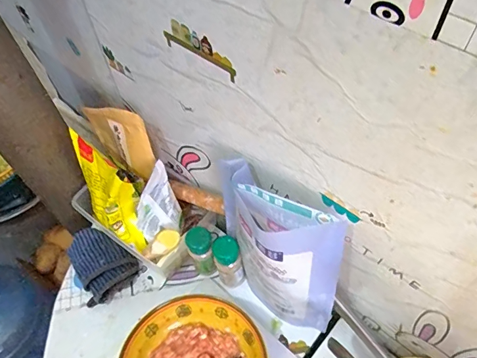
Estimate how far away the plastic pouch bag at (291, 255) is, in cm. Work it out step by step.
Edge pixels: (222, 161), (323, 331)
Actual size ≈ 25.3 cm
Apparent size = sqrt((323 - 222)^2 + (331 - 161)^2) = 198 px
Focal length ≈ 420 px
Distance = focal length * actual size / apparent size = 420 * 25.3 / 198 = 53.7 cm
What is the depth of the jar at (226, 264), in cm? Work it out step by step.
Edge pixels: (223, 235), (234, 287)
Actual size ≈ 7.8 cm
Apparent size = sqrt((234 - 223)^2 + (287 - 235)^2) = 53 px
Distance = focal length * actual size / apparent size = 420 * 7.8 / 53 = 61.8 cm
